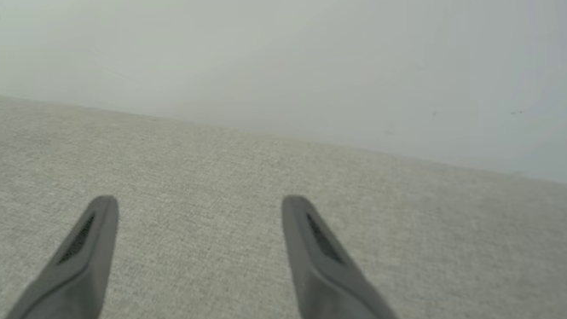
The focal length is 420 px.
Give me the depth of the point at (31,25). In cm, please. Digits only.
58.4
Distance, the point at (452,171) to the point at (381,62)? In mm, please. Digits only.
219
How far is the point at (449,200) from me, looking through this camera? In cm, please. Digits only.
24.8
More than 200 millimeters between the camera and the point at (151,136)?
Yes
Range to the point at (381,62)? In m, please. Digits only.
0.476
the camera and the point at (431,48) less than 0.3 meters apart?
No
